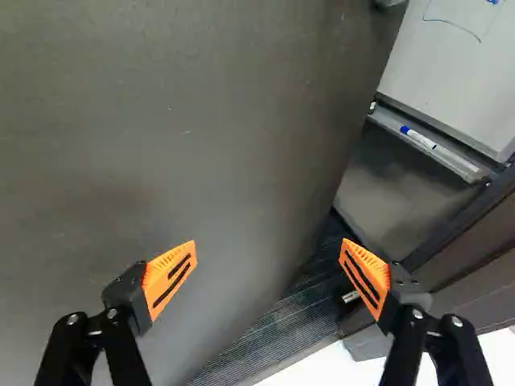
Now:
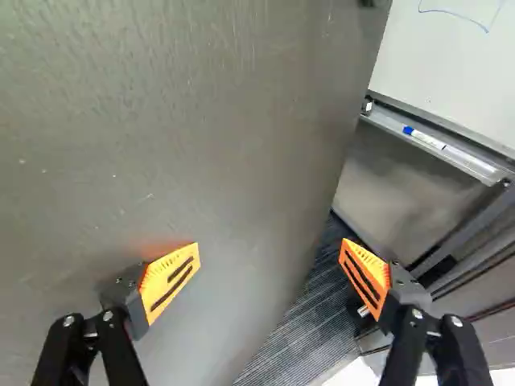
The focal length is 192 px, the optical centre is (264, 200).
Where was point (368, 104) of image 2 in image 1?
[373, 103]
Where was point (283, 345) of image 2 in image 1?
[270, 321]
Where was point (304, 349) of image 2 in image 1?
[288, 327]
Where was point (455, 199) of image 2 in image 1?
[442, 200]
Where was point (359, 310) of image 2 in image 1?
[343, 297]
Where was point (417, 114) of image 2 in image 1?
[414, 115]
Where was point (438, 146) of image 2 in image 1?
[430, 146]
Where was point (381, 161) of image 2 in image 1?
[380, 160]
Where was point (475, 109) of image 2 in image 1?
[465, 113]
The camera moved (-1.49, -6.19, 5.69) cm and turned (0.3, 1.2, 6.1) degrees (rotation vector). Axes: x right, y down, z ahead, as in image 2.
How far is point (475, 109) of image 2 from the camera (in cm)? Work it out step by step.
Match in image 1: (465, 113)
Lens distortion: too large to triangulate
Depth by eye ~ 43.6 cm
